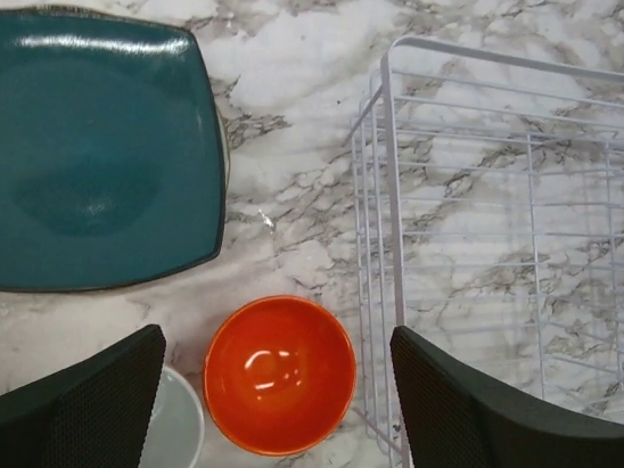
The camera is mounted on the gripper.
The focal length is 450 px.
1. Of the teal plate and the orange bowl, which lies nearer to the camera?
The teal plate
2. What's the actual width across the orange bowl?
Approximately 109mm
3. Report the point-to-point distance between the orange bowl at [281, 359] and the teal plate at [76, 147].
Approximately 209mm
